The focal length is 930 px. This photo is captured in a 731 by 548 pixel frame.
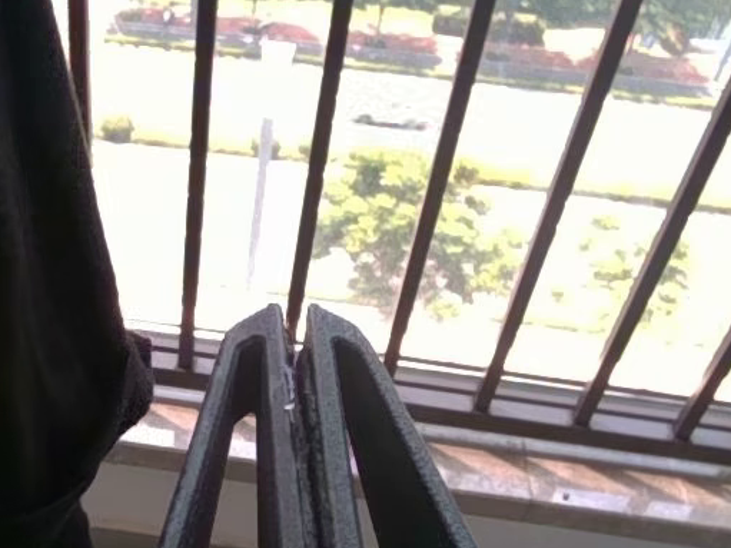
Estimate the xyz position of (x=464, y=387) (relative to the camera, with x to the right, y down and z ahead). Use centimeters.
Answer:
(12.3, 14.7, 122.3)

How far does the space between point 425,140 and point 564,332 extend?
0.333m

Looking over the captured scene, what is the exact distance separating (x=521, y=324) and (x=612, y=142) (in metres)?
0.262

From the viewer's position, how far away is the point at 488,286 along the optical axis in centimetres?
115.2

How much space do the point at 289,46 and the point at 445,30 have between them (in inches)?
5.96

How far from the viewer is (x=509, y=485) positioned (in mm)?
1186

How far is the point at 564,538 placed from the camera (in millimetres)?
1221

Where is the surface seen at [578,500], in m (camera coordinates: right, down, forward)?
(0.261, 0.284, 1.189)

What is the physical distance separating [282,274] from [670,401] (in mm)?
534

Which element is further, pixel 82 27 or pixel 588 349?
pixel 588 349

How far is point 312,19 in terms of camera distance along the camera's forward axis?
36.95 inches

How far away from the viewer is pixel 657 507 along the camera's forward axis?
119.9 cm

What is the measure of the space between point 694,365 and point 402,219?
43.7cm

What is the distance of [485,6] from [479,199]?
228 mm

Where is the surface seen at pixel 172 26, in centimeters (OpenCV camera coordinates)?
(-19.6, -24.8, 94.1)

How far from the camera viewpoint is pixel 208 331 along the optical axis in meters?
1.188

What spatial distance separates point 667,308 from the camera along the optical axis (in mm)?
1182

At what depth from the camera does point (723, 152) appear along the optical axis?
1041 mm

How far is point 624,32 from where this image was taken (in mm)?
937
